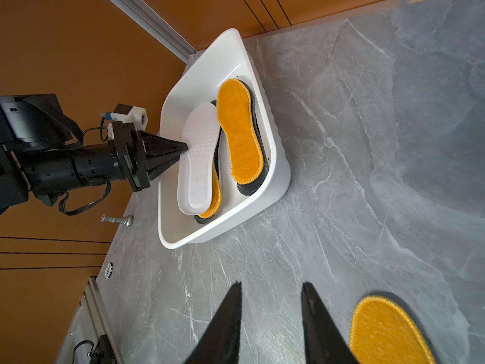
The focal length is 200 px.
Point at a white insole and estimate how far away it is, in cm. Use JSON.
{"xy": [200, 150], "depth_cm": 39.2}
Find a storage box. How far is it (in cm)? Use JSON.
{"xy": [212, 56], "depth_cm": 43.7}
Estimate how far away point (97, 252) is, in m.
0.619
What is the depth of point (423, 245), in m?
0.202
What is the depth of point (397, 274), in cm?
20.7
